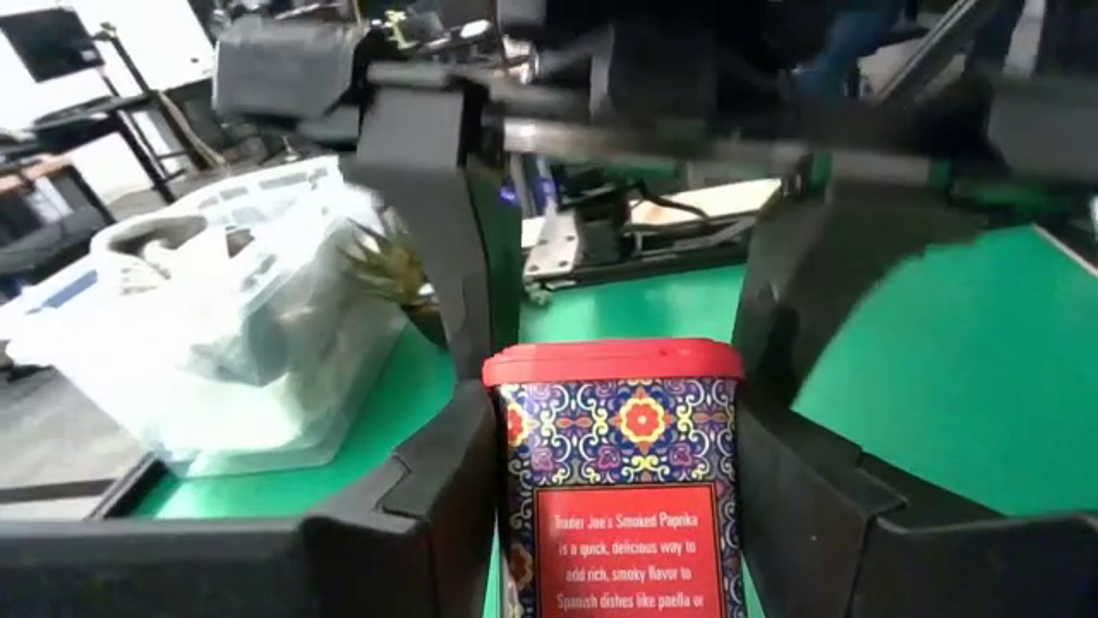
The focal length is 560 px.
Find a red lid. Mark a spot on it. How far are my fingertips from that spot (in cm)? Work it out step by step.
Where the fingertips would meet: pixel (606, 411), depth ≈ 11.0 cm
Red lid: pixel (642, 359), depth ≈ 9.3 cm
Ahead = object depth - fingertip depth = 9.3 - 11.0 = -1.7 cm
Right of the fingertips ≈ 0.5 cm
Down from the fingertips ≈ -1.1 cm
Distance = √(ahead² + right² + down²) = √((-1.7)² + 0.5² + (-1.1)²) = 2.1 cm
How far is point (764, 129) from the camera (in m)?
0.116
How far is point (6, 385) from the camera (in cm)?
262.5
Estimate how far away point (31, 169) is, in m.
2.692
